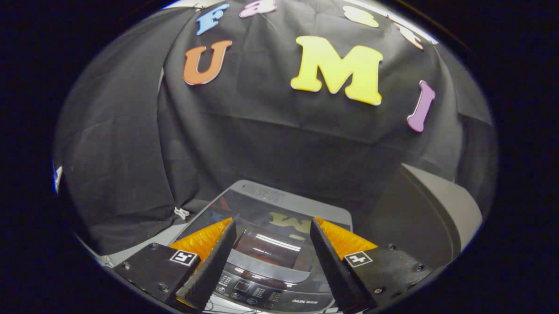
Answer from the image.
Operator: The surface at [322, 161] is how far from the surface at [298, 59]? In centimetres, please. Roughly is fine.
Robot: Just about 46 centimetres.
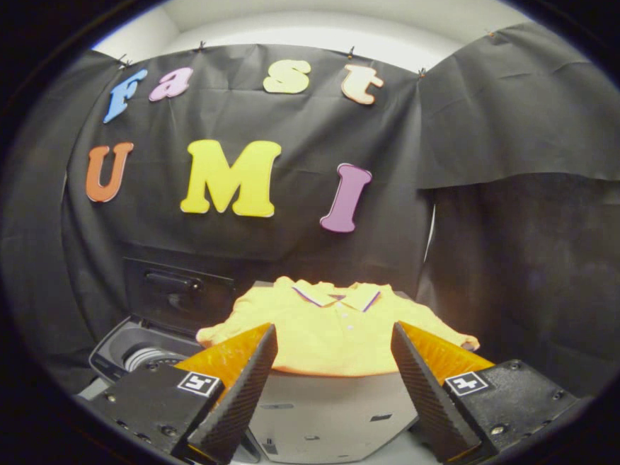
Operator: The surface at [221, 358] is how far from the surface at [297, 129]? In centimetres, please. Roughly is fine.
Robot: Just about 85 centimetres.
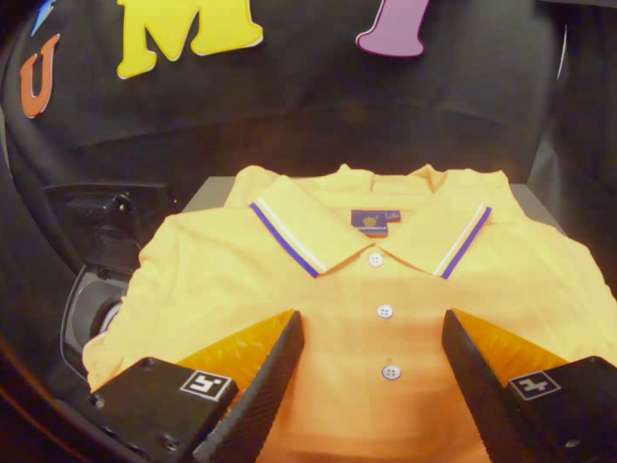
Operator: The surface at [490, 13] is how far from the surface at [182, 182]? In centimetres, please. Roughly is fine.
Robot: Just about 88 centimetres.
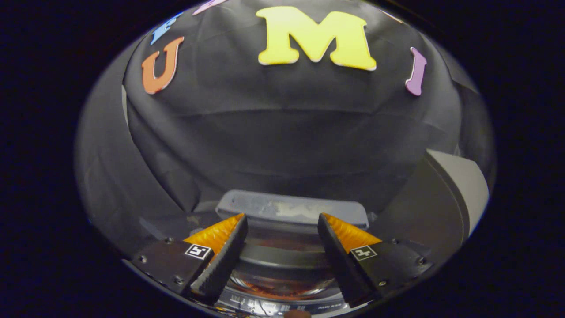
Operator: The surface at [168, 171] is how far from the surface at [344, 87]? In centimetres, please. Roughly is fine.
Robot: Just about 101 centimetres.
